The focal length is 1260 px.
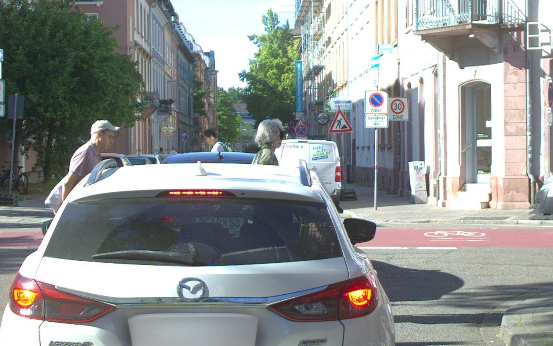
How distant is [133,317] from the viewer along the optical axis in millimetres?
5123

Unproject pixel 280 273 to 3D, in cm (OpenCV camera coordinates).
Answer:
(2, 41, 527)

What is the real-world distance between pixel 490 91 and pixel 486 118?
20.7 ft

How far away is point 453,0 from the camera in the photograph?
30737 mm

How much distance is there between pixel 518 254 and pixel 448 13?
1552 centimetres

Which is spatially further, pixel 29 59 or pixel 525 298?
pixel 29 59

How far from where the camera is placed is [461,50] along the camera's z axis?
30511 millimetres

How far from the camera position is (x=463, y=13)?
30374 mm

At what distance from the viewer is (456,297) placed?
1297cm

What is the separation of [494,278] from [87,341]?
10176 mm

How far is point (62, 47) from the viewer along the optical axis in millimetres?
42798

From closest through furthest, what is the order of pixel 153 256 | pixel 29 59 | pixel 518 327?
pixel 153 256 → pixel 518 327 → pixel 29 59

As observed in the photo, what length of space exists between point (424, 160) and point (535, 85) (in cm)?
868

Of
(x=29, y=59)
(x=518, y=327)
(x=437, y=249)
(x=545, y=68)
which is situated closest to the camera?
(x=518, y=327)

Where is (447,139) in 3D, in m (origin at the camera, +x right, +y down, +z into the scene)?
(4.51, -0.88, 33.34)

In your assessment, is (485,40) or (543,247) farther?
(485,40)

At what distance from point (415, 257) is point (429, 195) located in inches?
662

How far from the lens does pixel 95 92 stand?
43.1m

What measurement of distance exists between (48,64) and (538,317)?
33827 mm

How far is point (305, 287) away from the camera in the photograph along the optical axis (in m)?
5.16

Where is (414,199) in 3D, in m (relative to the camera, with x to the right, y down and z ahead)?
(3.95, 0.77, 36.04)

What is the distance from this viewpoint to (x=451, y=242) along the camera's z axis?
1955cm
